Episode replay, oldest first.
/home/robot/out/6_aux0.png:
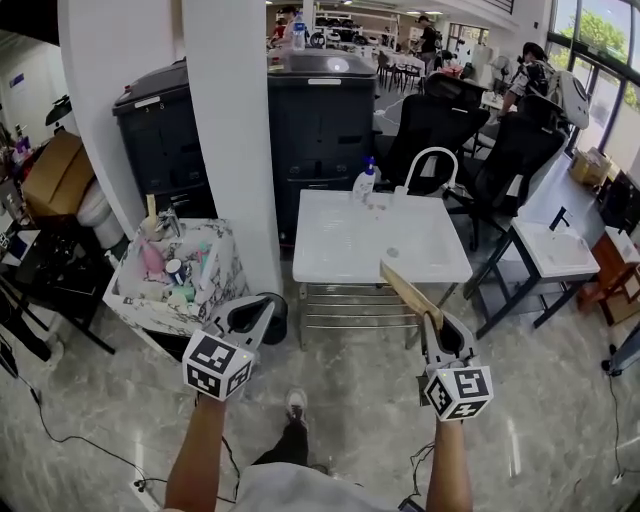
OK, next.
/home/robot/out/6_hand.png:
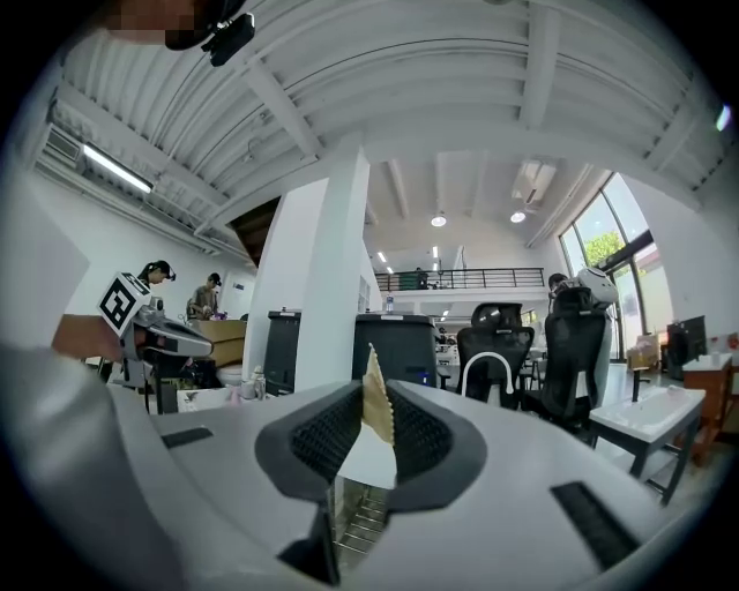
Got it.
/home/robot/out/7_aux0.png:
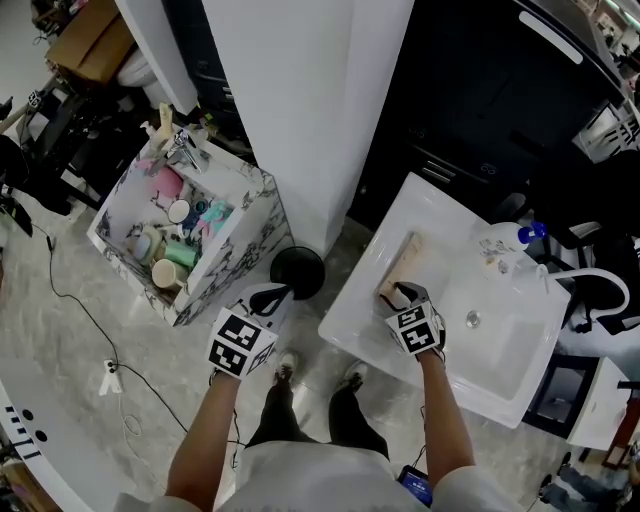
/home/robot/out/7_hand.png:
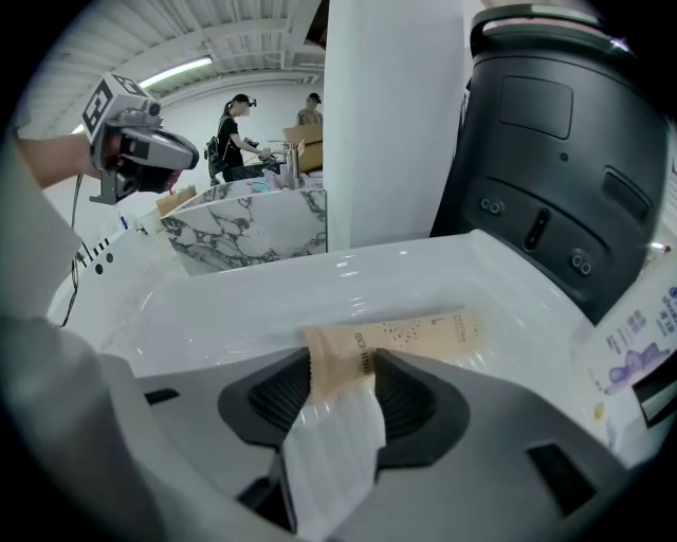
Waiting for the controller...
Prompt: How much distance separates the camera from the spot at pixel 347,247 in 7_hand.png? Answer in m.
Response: 0.36 m

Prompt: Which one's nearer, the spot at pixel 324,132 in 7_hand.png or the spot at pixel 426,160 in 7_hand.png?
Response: the spot at pixel 426,160 in 7_hand.png

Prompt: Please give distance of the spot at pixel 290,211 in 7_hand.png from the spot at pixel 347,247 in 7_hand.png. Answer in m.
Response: 0.19 m

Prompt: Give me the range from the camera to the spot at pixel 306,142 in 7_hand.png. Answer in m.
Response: 1.18 m

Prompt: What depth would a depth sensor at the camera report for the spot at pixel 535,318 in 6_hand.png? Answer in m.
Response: 4.78 m

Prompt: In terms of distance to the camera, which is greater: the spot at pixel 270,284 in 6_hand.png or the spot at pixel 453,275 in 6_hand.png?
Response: the spot at pixel 453,275 in 6_hand.png

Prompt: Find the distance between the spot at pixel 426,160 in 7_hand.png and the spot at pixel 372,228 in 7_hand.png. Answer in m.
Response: 0.19 m

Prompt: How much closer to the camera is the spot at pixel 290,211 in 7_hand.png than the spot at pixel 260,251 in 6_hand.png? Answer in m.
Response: 2.17 m

